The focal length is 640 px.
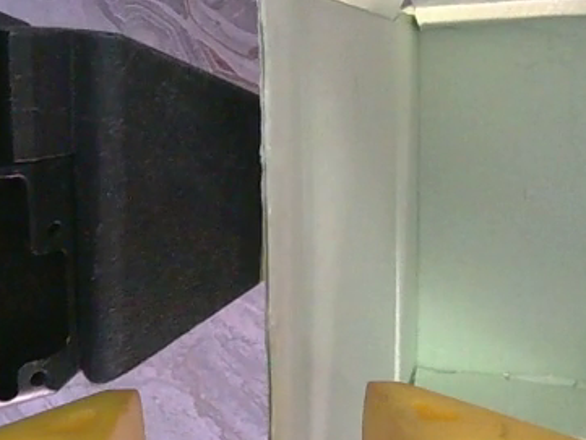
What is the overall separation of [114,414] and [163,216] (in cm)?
3.6

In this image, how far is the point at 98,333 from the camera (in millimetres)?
106

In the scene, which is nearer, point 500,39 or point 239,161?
point 239,161

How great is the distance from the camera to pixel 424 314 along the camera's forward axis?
268 millimetres

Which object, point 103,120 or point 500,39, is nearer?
point 103,120

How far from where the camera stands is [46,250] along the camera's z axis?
3.95 inches

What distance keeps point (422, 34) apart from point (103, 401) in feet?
0.66

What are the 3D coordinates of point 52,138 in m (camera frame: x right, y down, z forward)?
(-0.038, -0.013, 0.096)

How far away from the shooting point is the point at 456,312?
0.27 meters

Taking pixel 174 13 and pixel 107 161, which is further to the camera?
pixel 174 13

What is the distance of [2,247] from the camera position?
0.318 feet

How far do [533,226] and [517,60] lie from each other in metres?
0.06

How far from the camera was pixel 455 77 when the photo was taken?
24.5 centimetres

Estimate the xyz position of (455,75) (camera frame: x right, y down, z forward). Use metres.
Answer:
(0.062, -0.056, 0.245)

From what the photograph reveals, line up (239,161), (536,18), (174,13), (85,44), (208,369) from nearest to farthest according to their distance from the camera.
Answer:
(85,44) → (239,161) → (536,18) → (174,13) → (208,369)

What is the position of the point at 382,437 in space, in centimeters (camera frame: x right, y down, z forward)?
(1.1, 2.8, 8.5)

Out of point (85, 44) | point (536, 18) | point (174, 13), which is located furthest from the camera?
point (174, 13)

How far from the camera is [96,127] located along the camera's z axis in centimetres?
9.6

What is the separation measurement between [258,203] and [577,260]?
0.17 m

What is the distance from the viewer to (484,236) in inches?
10.07

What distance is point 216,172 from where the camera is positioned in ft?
0.37

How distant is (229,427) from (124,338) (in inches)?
8.26
